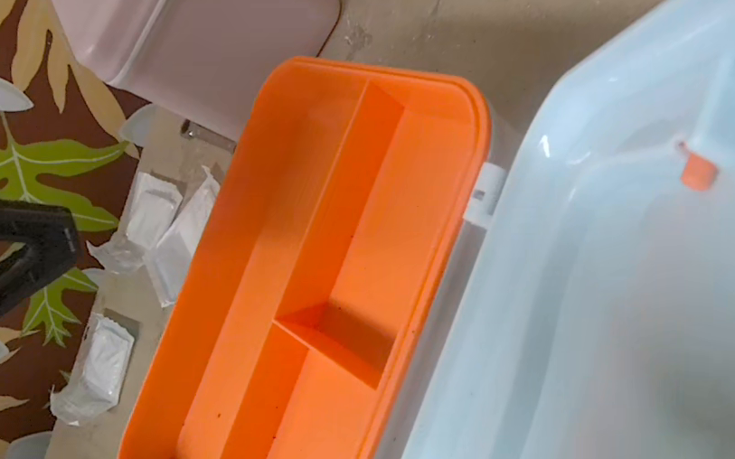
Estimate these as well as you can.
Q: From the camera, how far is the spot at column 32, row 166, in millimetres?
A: 748 millimetres
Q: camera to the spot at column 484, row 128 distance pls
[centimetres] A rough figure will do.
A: 19 centimetres
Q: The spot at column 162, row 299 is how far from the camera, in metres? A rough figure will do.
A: 0.59 metres
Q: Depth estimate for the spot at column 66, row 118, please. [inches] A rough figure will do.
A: 30 inches
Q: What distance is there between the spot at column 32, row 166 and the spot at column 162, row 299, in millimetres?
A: 272 millimetres
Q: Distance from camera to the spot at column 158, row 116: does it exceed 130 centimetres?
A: No
